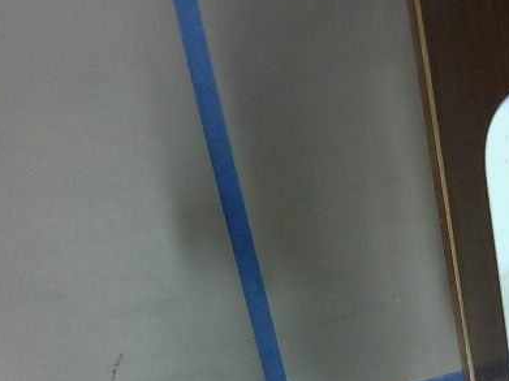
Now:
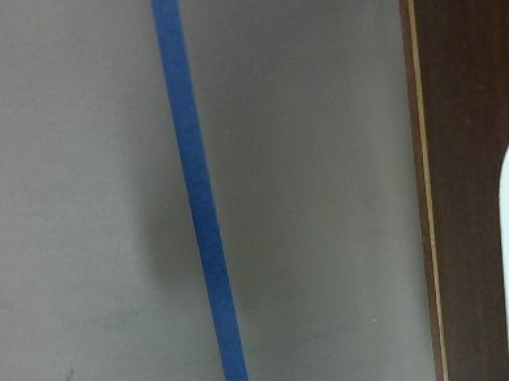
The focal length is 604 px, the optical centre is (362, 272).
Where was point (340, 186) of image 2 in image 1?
[359, 174]
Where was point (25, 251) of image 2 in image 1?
[75, 247]
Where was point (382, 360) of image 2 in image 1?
[406, 338]
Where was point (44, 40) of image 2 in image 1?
[83, 55]
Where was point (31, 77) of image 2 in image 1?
[73, 88]
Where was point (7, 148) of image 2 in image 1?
[55, 155]
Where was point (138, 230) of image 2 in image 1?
[174, 224]
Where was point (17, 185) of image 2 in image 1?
[65, 187]
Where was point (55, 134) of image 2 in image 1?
[96, 139]
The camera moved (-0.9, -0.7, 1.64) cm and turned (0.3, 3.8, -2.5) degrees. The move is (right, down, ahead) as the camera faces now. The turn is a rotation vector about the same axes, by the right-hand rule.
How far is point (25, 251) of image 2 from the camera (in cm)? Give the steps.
In image 1: (75, 247)
Lens distortion: small
Without the rotation = (75, 247) rotated by (-0.3, -3.8, 2.5) degrees = (26, 236)
Parallax in y = 236 - 251 = -15 px
Pixels from centre = 236 - 272 = -36 px
Depth = (focal length * move down - pixels from centre * move ahead) / parallax = (604 * (-0.7) - (-36) * 1.64) / (-15) = (-422.8 - (-59.04)) / (-15) = -363.76 / (-15) = 24.3 cm
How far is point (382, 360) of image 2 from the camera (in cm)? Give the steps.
In image 1: (406, 338)
Lens distortion: small
Without the rotation = (406, 338) rotated by (-0.3, -3.8, 2.5) degrees = (363, 342)
Parallax in x = 363 - 382 = -19 px
Pixels from centre = 363 - 362 = 1 px
Depth = (focal length * move right - pixels from centre * move ahead) / parallax = (604 * (-0.9) - 1 * 1.64) / (-19) = (-543.6 - 1.64) / (-19) = -545.24 / (-19) = 28.7 cm
